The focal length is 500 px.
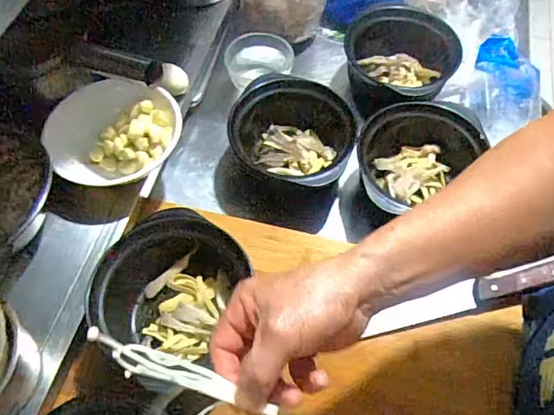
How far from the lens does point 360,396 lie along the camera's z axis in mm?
541

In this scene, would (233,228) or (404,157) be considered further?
(404,157)

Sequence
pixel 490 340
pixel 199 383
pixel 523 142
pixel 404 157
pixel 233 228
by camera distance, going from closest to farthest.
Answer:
pixel 199 383 < pixel 523 142 < pixel 490 340 < pixel 233 228 < pixel 404 157

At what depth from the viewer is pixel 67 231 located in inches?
24.00

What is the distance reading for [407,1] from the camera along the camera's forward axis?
0.800 m

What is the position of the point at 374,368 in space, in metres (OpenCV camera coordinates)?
(0.109, 0.180, 0.557)

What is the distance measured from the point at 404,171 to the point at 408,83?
0.185 m

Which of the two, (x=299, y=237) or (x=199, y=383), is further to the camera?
(x=299, y=237)

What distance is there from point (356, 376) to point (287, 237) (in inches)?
7.35

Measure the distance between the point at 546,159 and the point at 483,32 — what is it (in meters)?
0.506

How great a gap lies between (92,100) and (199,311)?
32.3cm

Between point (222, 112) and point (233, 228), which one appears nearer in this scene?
point (233, 228)

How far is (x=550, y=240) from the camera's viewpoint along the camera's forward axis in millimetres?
381

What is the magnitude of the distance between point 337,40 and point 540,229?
1.920 ft

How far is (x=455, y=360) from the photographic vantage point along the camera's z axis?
1.834 ft

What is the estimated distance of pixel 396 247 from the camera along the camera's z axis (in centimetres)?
37.0

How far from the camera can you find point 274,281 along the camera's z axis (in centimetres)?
37.4

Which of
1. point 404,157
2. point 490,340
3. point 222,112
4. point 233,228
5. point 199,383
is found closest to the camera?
point 199,383

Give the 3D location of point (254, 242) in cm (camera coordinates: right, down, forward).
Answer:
(-2.8, 4.3, 62.7)

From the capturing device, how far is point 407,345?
22.39 inches

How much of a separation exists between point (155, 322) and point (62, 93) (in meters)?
0.326

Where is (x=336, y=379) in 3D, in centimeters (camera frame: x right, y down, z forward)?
(6.6, 18.9, 54.8)

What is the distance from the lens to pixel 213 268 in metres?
0.587
